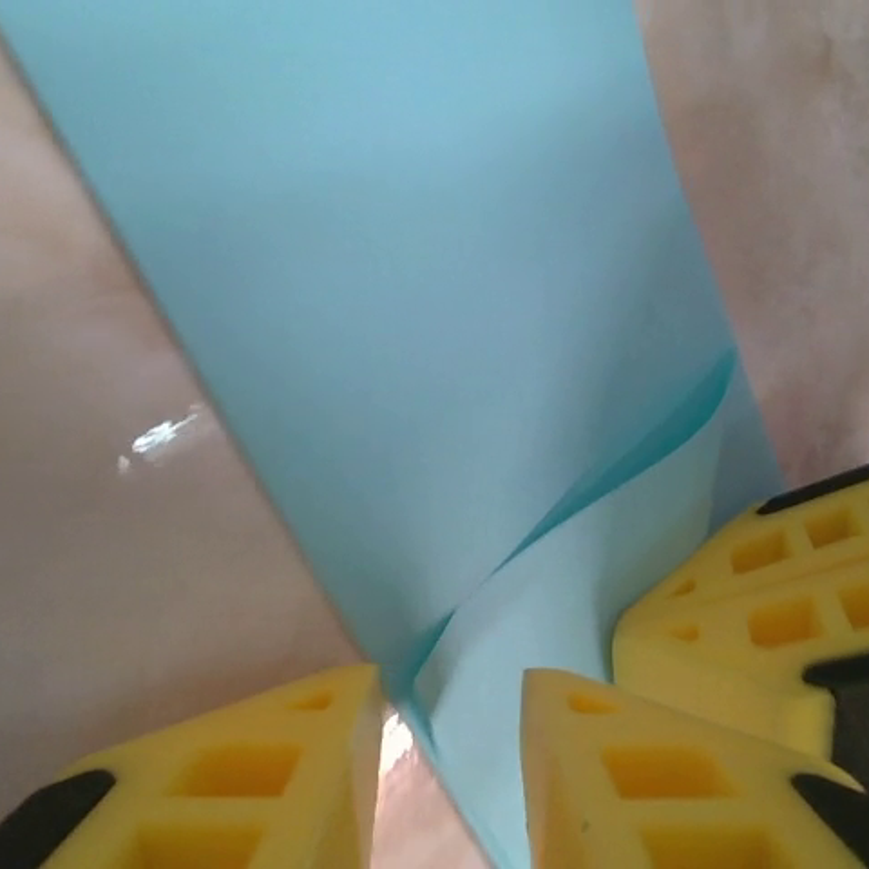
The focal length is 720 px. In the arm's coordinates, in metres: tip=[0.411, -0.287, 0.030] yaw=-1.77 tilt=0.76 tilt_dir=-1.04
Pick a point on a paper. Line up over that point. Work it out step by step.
Paper: pixel (399, 218)
Going straight down, the gripper lands at: (411, 680)
Gap right in the image ≈ -0.004 m
Gap up in the image ≈ 0.065 m
Image right, in the arm's axes = (cos(yaw), sin(yaw)) = (cos(-1.77), sin(-1.77)) = (-0.198, -0.980)
Image up, in the arm's axes = (-sin(yaw), cos(yaw)) = (0.980, -0.198)
Move = gap right × image right + gap up × image up = -0.004 × (-0.198, -0.980) + 0.065 × (0.980, -0.198) = (0.064, -0.009) m
Target = tip + move = (0.411, -0.287) + (0.064, -0.009) = (0.475, -0.296) m
Distance to move = √(0.064² + (-0.009)²) = 0.065 m
Already lined up (within 0.02 m)? 0.065 ≥ 0.02, so no
